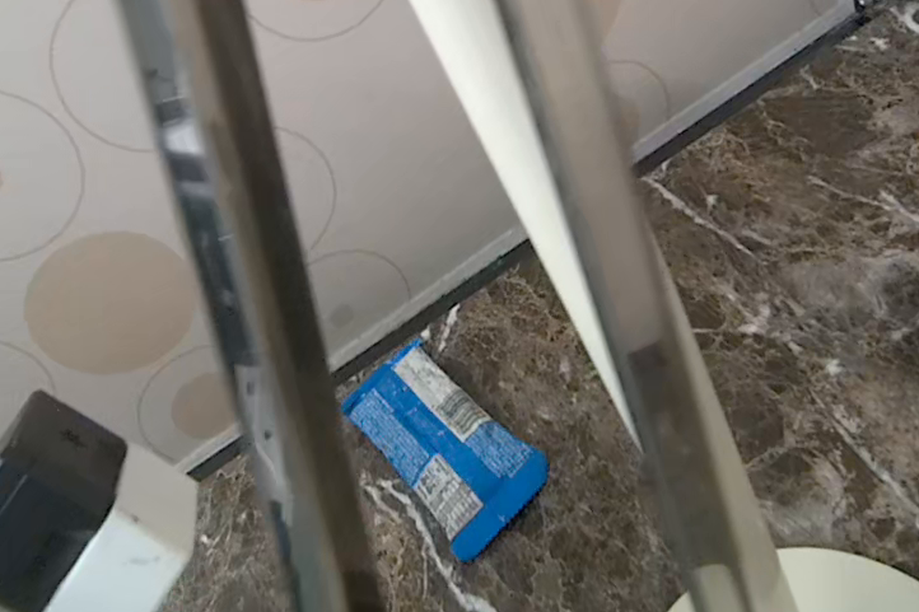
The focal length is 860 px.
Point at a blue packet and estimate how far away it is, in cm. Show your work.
Position in the image: (469, 466)
Edge pixels: (406, 483), (480, 408)
Span in pixels = √((480 - 406)² + (483 - 408)²) = 105 px
Real span ≈ 5.5 cm
Depth = focal length · real span / span in pixels = 860 · 5.5 / 105 = 45.0 cm
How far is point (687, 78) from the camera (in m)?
0.608
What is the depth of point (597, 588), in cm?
38.5
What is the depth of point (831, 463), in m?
0.374
